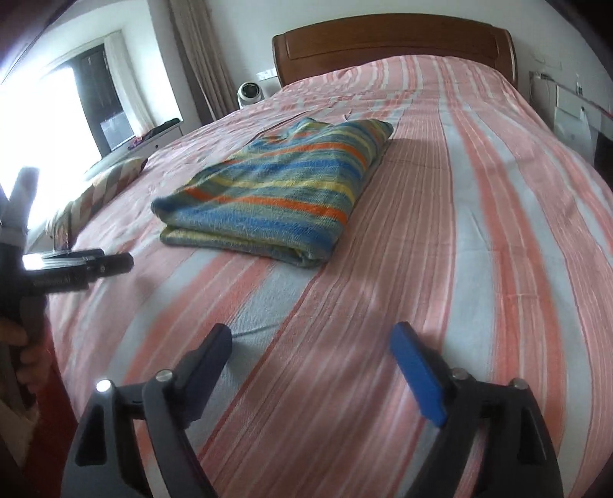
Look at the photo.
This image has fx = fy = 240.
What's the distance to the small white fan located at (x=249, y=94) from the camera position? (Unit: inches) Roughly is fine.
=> Approx. 66 inches.
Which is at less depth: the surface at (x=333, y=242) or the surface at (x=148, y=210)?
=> The surface at (x=333, y=242).
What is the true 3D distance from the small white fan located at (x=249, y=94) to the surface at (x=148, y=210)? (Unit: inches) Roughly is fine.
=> Approx. 79 inches.
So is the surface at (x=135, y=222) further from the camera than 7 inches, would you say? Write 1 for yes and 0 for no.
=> 1
